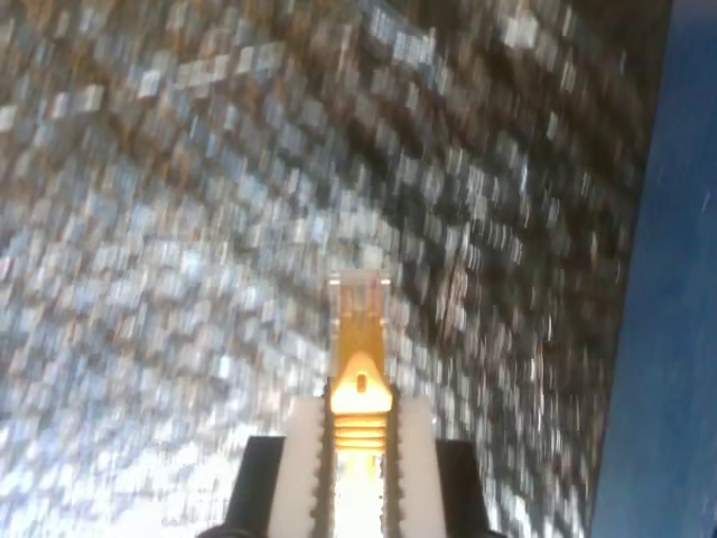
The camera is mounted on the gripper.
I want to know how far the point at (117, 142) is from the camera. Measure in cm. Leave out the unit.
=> 16.7
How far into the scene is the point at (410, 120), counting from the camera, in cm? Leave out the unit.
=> 17.3
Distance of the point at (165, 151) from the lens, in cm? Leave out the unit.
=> 16.9
